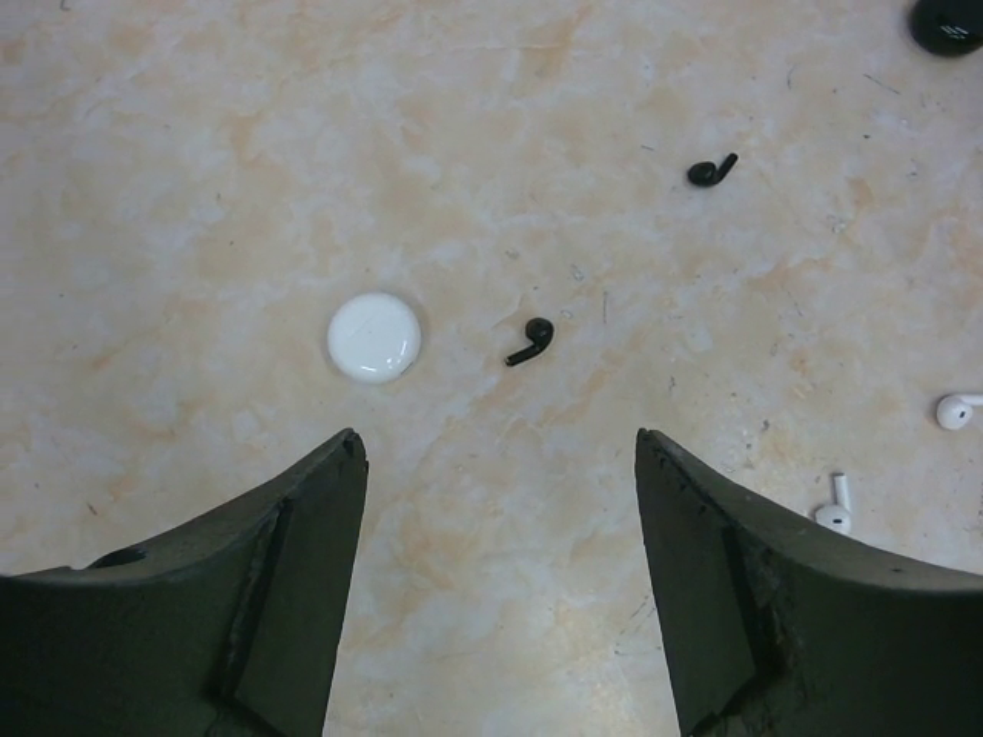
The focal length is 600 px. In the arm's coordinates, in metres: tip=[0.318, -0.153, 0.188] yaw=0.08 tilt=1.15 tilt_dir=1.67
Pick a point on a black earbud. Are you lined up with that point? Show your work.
Black earbud: pixel (538, 329)
Spot straight below the gripper: (520, 496)
Gap right in the picture ≈ 0.010 m
Gap up in the picture ≈ 0.087 m
Picture right, in the arm's axes = (cos(yaw), sin(yaw)) = (cos(0.08), sin(0.08)) = (0.997, 0.080)
Picture up, in the arm's axes = (-sin(yaw), cos(yaw)) = (-0.080, 0.997)
Move = gap right · picture right + gap up · picture up = 0.010 · (0.997, 0.080) + 0.087 · (-0.080, 0.997) = (0.003, 0.088) m
New position = tip + move = (0.318, -0.153) + (0.003, 0.088) = (0.321, -0.065) m
Length of the move = √(0.003² + 0.088²) = 0.088 m
Lined up (within 0.02 m)? 0.088 ≥ 0.02, so no
